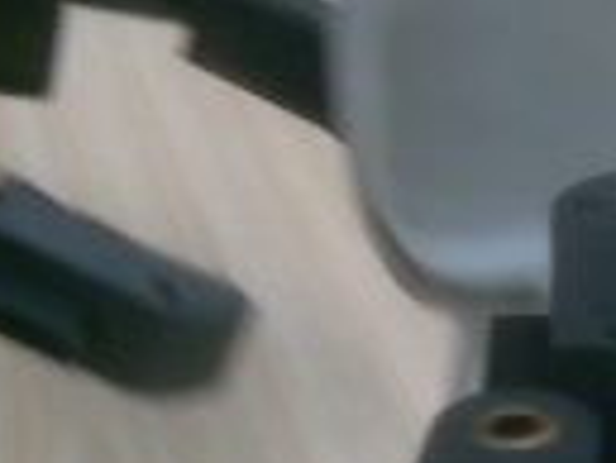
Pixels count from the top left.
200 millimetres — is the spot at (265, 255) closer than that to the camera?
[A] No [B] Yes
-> [A] No
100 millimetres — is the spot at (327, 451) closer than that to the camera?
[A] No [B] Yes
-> [A] No
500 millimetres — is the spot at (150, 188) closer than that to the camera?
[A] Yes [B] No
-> [A] Yes
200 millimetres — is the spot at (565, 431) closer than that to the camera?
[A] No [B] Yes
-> [B] Yes
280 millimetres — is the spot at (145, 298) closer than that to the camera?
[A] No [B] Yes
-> [B] Yes
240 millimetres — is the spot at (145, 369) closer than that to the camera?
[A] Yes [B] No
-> [A] Yes
